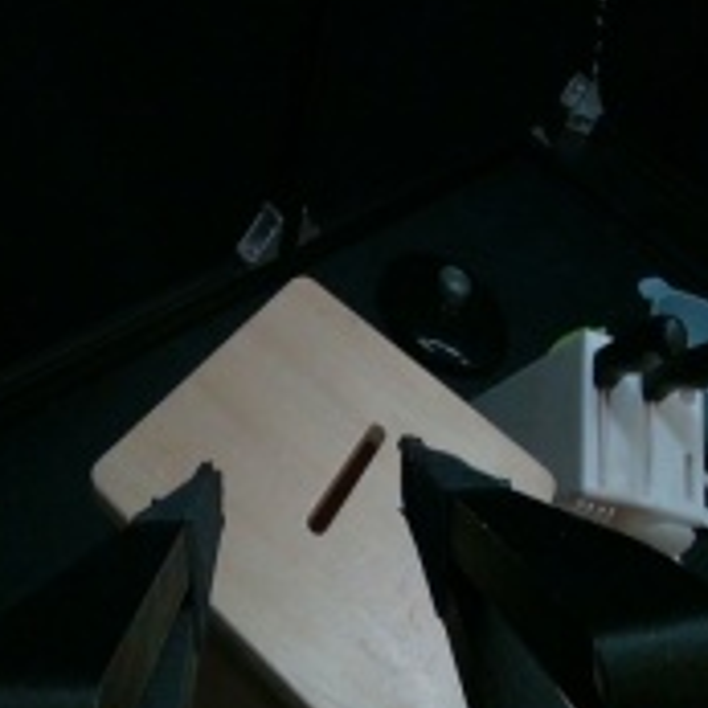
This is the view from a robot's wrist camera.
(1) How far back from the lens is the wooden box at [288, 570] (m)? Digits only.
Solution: 0.219
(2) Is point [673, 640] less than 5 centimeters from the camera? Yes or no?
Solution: no
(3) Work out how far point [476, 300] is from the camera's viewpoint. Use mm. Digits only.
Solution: 519
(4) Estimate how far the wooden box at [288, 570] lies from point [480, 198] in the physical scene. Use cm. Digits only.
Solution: 48.7
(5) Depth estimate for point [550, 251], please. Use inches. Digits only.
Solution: 24.9
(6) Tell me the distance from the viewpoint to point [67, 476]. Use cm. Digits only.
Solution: 33.8
